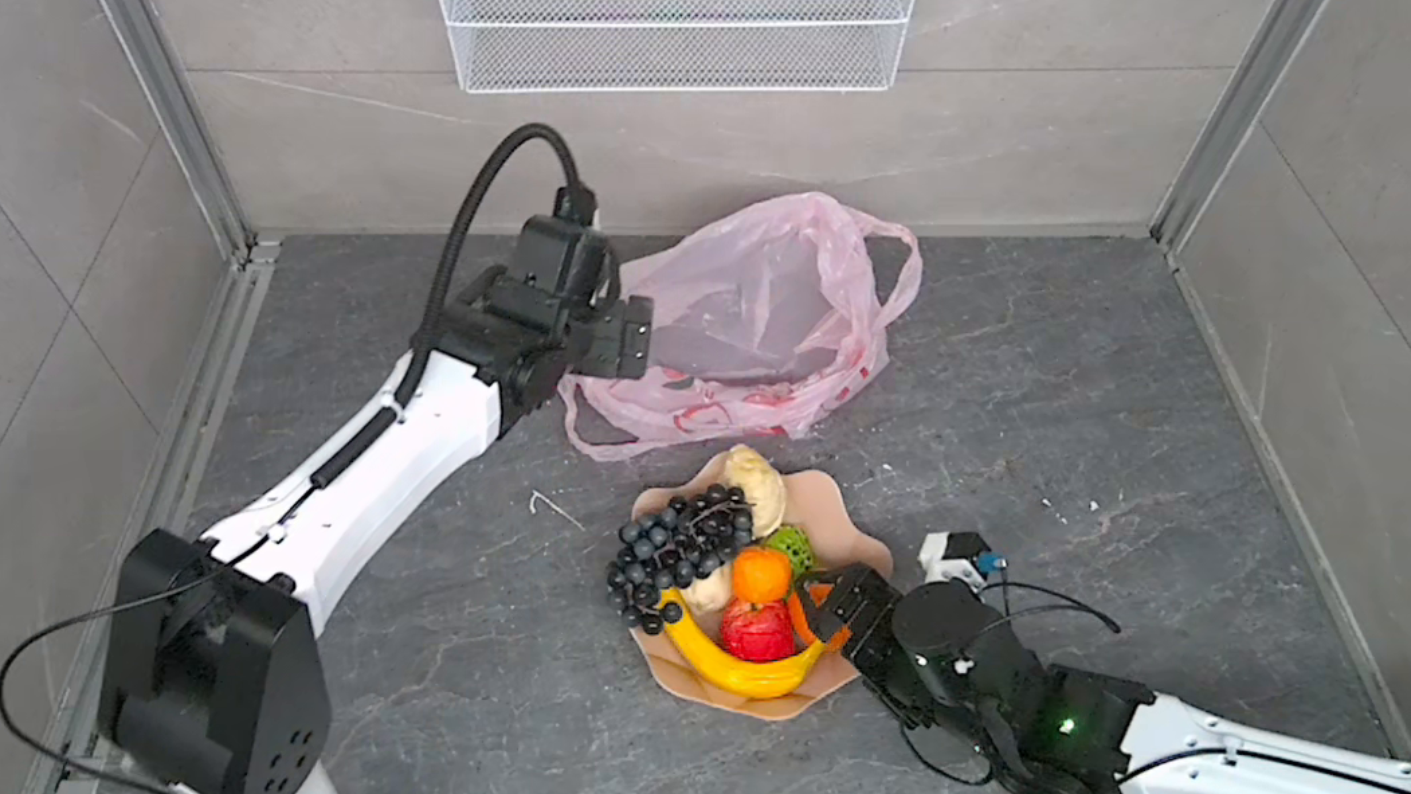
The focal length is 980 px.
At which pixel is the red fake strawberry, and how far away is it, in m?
(755, 629), 0.832 m
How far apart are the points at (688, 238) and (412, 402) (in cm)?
49.9
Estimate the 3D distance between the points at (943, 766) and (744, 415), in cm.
34.4
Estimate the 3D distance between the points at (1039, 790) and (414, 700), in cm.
52.5
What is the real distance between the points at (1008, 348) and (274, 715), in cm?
89.7
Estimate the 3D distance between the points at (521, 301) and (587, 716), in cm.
41.7
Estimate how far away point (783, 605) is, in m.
0.854
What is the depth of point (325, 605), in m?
0.488
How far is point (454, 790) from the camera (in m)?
0.820
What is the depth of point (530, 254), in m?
0.660
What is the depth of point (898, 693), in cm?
72.5
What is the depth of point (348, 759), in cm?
83.5
